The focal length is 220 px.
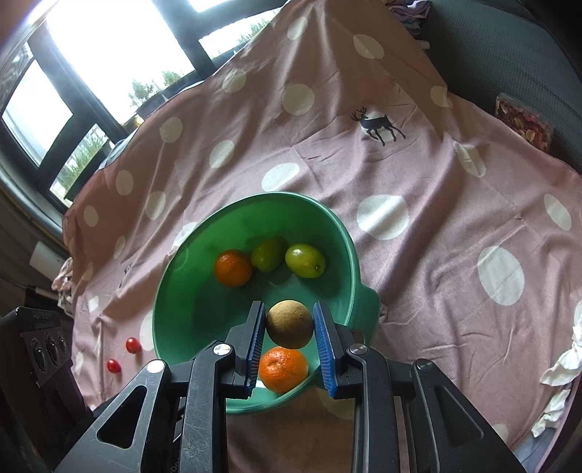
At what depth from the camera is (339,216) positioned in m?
0.270

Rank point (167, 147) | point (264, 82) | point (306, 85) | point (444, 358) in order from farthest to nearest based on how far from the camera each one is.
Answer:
point (167, 147) > point (264, 82) > point (306, 85) > point (444, 358)

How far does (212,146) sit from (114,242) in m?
0.413

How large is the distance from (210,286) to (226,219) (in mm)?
87

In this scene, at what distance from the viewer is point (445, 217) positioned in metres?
0.217

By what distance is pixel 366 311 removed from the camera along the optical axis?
0.424 feet

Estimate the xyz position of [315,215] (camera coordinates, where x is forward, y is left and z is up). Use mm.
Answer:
(197, -23, 31)

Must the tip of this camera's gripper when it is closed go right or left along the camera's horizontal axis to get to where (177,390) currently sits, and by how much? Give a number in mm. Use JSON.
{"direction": "left", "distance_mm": 42}

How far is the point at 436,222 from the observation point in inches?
8.49

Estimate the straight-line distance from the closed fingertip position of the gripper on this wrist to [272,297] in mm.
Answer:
119

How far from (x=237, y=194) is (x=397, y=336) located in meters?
0.327

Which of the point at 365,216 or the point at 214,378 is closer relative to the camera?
the point at 214,378

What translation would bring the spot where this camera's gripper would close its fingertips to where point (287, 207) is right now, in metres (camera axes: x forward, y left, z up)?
(0.091, 0.003, 0.079)

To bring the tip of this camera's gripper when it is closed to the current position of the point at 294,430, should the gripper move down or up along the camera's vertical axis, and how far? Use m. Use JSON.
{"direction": "down", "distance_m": 0.128}

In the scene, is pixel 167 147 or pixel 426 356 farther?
pixel 167 147

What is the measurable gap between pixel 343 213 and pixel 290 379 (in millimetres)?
198

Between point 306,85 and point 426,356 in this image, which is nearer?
point 426,356

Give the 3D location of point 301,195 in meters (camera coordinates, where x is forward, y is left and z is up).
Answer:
(0.198, -0.010, 0.049)

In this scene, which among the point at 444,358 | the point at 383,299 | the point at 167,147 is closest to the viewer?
the point at 444,358

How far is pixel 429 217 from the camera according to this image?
0.214m

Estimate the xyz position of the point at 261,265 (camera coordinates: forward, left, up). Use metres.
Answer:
(0.249, 0.032, -0.017)

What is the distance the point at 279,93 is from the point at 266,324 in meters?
0.456

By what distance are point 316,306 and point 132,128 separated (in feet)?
4.561

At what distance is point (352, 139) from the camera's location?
343mm

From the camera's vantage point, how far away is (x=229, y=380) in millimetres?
68

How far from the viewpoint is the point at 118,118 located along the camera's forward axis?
777 millimetres

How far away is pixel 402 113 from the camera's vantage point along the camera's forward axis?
31.3 centimetres
